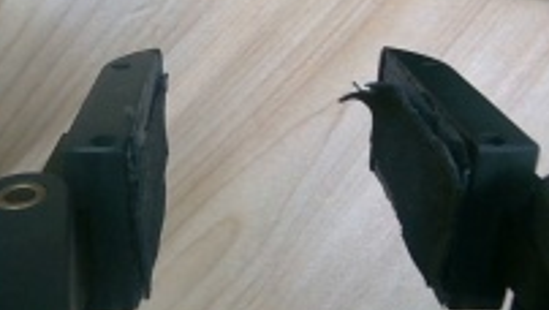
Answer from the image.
Prompt: What distance is the spot at pixel (28, 243) from the camera at?
a. 0.065 m
b. 0.117 m
c. 0.021 m
d. 0.037 m
Response: a.

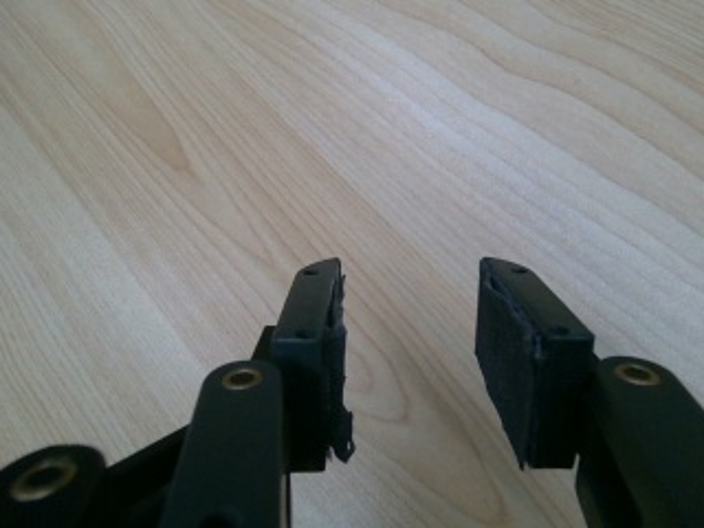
Prompt: What distance is the spot at pixel (295, 225) from the camera at?
a. 0.094 m
b. 0.164 m
Response: b.

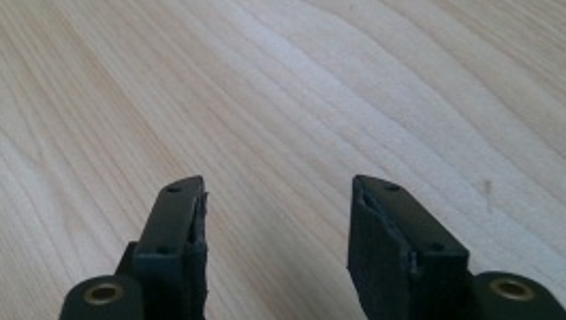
Prompt: What distance is the spot at pixel (291, 201) from the camera at?
a. 0.021 m
b. 0.076 m
c. 0.145 m
d. 0.040 m
Response: c.

